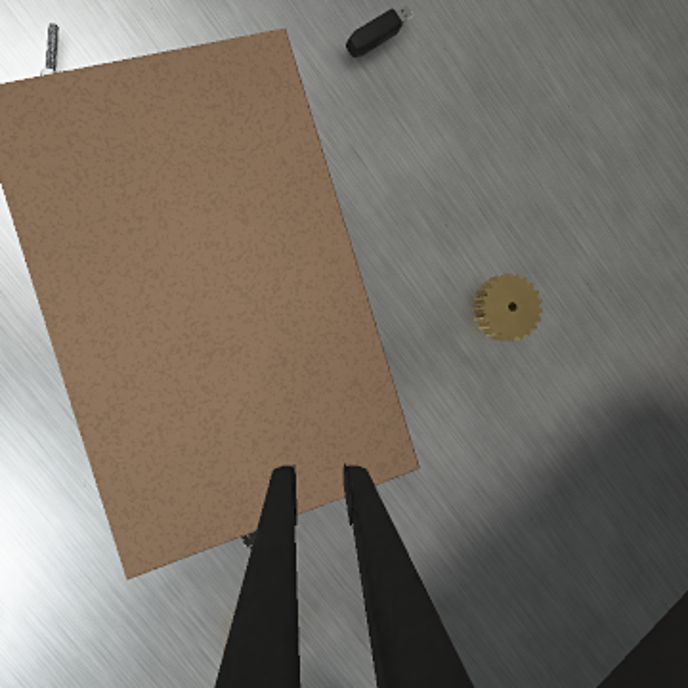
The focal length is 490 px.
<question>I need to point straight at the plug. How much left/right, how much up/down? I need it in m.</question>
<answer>right: 0.05 and up: 0.13</answer>
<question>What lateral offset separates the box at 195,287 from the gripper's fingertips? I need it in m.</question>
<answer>left: 0.05</answer>
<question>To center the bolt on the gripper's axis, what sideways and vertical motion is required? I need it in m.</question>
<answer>left: 0.15 and up: 0.12</answer>
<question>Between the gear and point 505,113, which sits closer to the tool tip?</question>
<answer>gear</answer>
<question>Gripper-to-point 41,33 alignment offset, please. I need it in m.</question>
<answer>left: 0.16 and up: 0.13</answer>
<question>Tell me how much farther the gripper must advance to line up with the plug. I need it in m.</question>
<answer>0.28</answer>
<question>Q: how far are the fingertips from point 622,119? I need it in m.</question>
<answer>0.40</answer>
